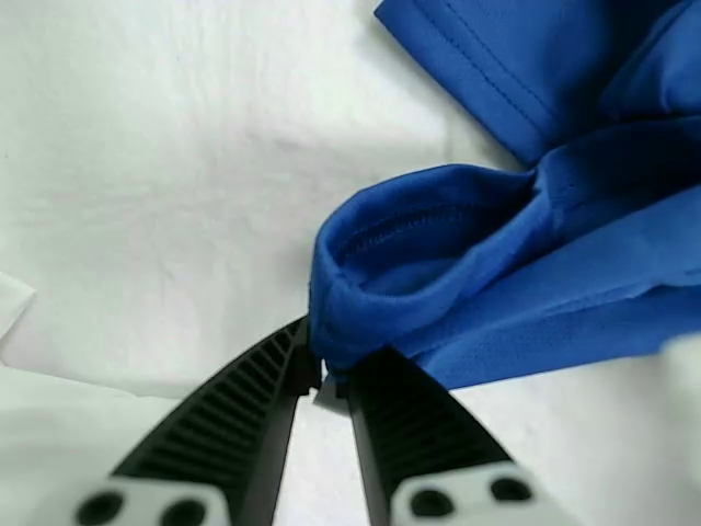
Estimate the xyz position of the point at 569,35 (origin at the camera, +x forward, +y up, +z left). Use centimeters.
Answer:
(15.7, 7.2, -6.9)

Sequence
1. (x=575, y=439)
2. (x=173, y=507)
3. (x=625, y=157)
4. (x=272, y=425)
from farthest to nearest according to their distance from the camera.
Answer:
(x=575, y=439) > (x=625, y=157) > (x=272, y=425) > (x=173, y=507)

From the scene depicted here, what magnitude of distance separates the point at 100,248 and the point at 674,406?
219 millimetres

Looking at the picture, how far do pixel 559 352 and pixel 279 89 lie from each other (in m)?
0.13

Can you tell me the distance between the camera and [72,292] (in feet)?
0.63

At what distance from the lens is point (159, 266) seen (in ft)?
0.62

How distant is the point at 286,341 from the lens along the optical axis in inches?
4.95

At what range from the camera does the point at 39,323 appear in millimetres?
195

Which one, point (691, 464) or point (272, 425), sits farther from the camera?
point (691, 464)

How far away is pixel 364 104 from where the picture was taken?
173mm

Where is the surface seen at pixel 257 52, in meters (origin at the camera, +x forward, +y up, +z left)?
(0.174, 0.074, 0.032)

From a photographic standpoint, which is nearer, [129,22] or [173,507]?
[173,507]

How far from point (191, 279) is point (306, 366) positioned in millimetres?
85

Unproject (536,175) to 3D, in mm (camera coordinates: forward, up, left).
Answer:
(151, 27, -57)

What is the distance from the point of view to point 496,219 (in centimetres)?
16.0

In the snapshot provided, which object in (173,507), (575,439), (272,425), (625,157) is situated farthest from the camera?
(575,439)

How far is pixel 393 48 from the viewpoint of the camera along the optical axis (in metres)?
0.17

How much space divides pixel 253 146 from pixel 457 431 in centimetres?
12.6

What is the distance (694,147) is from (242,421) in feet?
0.48

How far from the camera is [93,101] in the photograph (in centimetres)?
18.2

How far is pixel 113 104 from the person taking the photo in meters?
0.18

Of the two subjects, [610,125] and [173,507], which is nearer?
[173,507]

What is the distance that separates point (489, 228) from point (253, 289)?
0.09 metres
